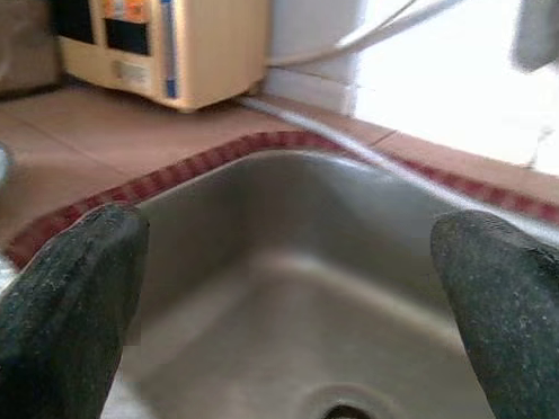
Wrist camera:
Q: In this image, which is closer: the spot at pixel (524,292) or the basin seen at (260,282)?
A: the spot at pixel (524,292)
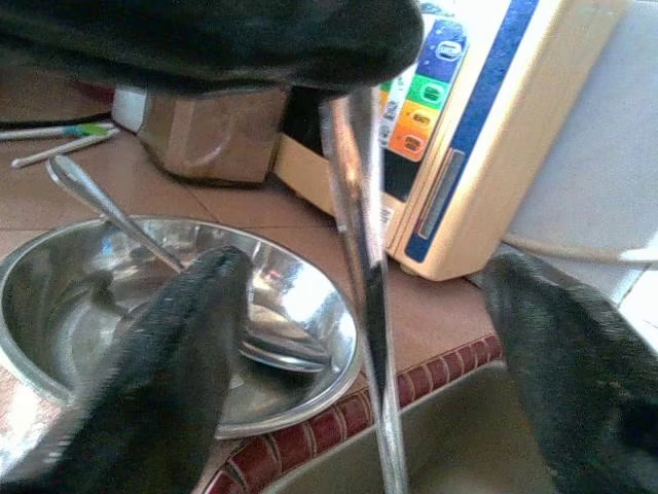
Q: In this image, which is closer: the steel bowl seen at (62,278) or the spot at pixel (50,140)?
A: the steel bowl seen at (62,278)
